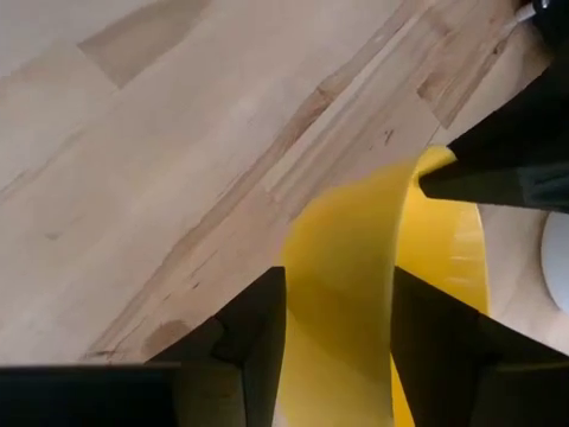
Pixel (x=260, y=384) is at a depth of 68 mm.
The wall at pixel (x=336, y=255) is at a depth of 104 mm.
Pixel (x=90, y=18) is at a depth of 219 mm.
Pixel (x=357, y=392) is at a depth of 93 mm.
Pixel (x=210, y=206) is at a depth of 240 mm.
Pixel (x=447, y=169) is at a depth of 148 mm.
